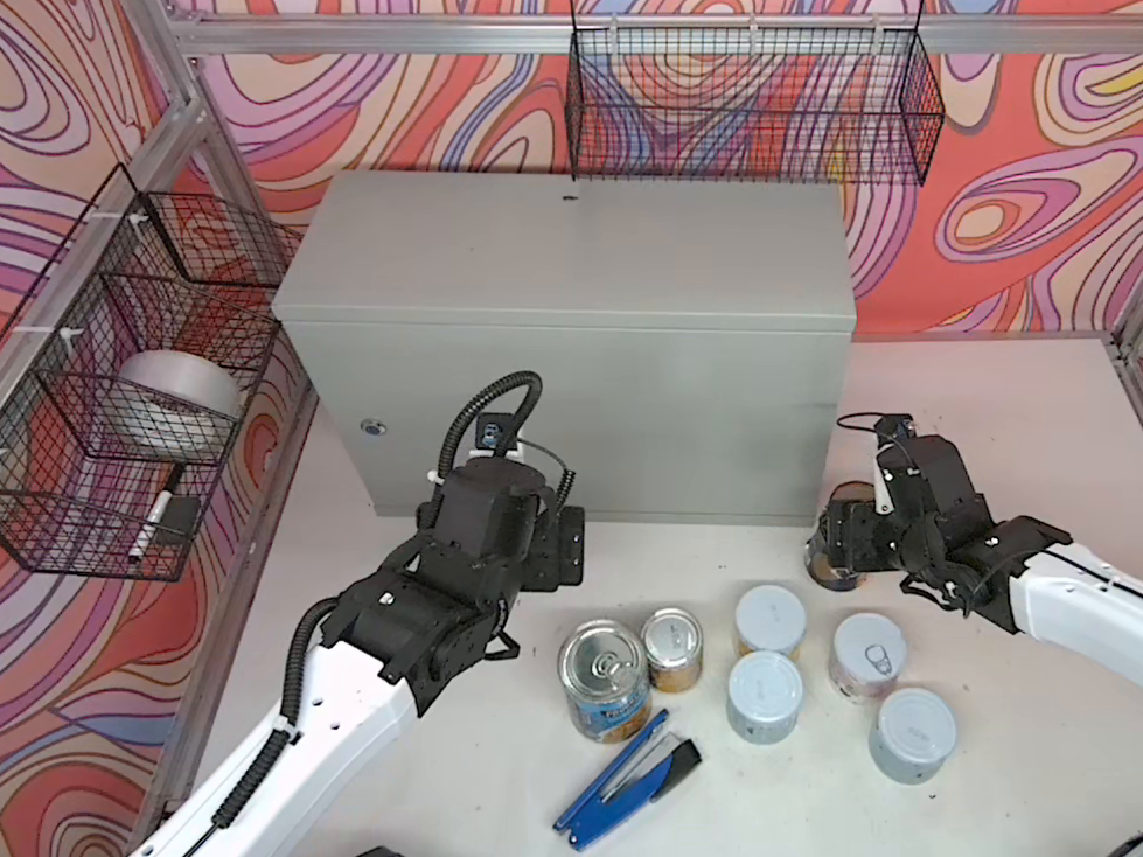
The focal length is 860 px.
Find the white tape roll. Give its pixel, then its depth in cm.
(161, 399), 70.4 cm
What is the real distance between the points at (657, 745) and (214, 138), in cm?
83.6
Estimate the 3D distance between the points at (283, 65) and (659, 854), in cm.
92.9
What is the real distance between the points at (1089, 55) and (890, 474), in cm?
62.1
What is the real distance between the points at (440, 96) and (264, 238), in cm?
29.4
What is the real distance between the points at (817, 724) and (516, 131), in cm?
76.3
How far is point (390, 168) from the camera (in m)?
1.064
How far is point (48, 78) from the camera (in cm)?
76.3
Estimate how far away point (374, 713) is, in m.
0.486
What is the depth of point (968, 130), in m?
1.051
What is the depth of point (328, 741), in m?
0.467
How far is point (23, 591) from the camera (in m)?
0.724
